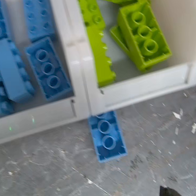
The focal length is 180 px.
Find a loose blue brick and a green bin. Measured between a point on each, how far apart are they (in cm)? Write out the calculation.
Loose blue brick: at (107, 136), depth ~ 19.0 cm
Green bin: at (181, 18), depth ~ 18.0 cm
Gap across the image ~ 13.3 cm
Depth gap = 19.0 - 18.0 = 1.0 cm
Total distance = sqrt(gap across the image**2 + depth gap**2) = sqrt(13.3**2 + 1.0**2) = 13.3 cm
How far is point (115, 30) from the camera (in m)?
0.217
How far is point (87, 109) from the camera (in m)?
0.179
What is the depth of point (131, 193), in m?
0.202
